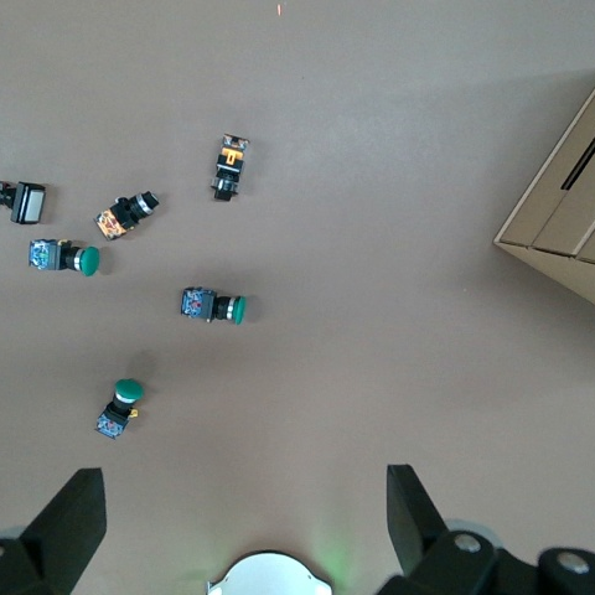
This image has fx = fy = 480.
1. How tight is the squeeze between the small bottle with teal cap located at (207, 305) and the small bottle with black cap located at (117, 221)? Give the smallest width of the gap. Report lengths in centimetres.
10
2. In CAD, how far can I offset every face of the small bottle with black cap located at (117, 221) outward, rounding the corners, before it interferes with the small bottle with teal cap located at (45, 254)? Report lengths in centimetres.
2
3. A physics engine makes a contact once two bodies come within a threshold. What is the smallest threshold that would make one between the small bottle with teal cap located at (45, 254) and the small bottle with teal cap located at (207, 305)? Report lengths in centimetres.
11
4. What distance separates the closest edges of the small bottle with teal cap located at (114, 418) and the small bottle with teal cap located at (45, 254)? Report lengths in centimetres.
15
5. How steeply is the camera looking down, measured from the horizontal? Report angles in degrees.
78
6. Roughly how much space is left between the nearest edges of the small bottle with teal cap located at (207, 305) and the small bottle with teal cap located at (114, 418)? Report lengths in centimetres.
12
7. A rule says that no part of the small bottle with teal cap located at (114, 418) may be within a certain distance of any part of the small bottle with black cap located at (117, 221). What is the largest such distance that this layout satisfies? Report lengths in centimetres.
19
